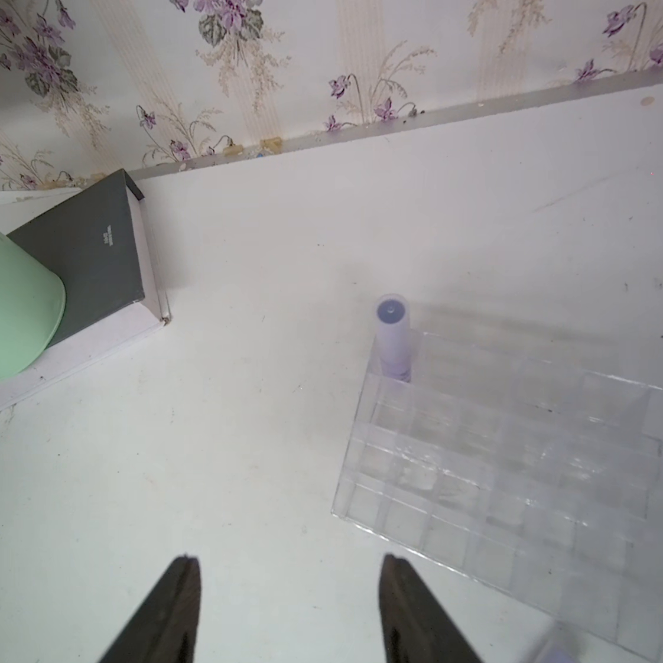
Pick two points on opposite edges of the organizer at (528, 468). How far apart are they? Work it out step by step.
Real size: about 13.3 cm
Edges: (495, 587), (553, 362)
Apparent size = sqrt((553 - 495)^2 + (587 - 362)^2) = 232 px
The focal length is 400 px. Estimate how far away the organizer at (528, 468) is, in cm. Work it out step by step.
Distance from the camera = focal length * real size / apparent size = 400 * 13.3 / 232 = 22.9 cm
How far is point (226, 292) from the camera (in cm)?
35.9
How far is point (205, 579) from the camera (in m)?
0.264
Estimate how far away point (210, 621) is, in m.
0.252
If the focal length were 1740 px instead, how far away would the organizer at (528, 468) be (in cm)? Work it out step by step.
Distance from the camera = focal length * real size / apparent size = 1740 * 13.3 / 232 = 99.8 cm
